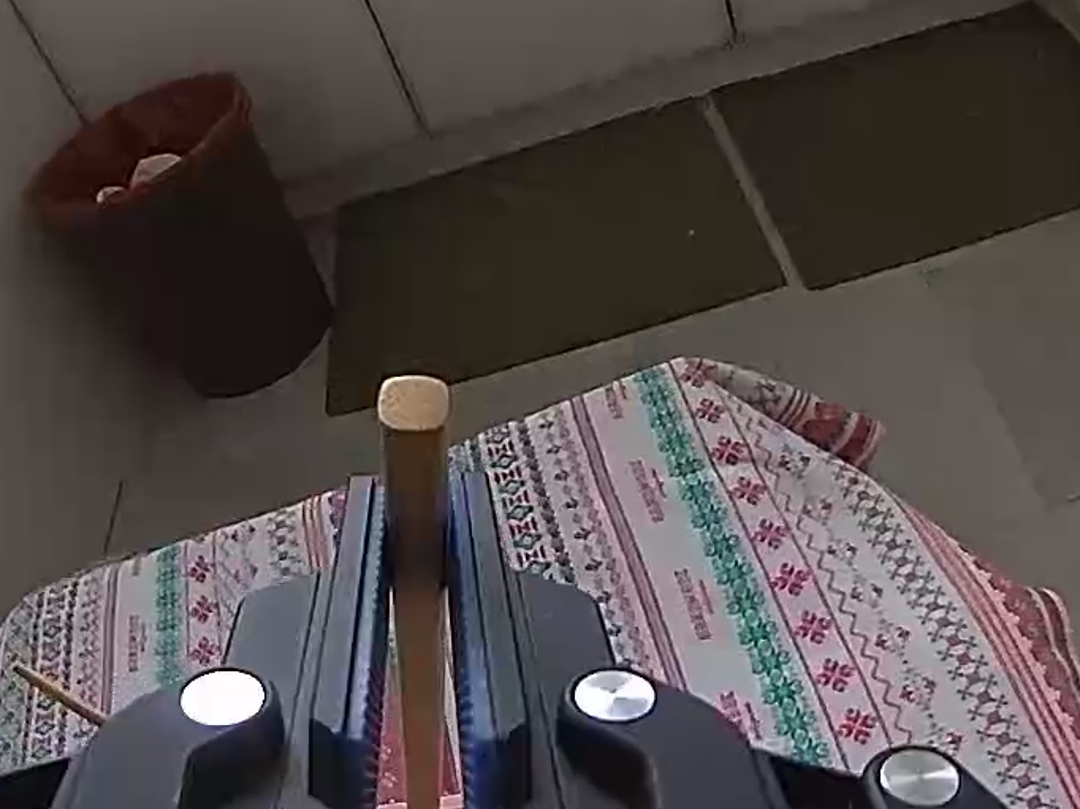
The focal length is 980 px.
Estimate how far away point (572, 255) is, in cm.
107.5
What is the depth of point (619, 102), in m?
1.191
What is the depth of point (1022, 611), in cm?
36.5
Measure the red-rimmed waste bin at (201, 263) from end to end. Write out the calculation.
True span ≈ 37.3 cm
Edge pixels: (108, 109), (303, 357)
Span in the image = √((303 - 108)² + (357 - 109)²) = 315 px
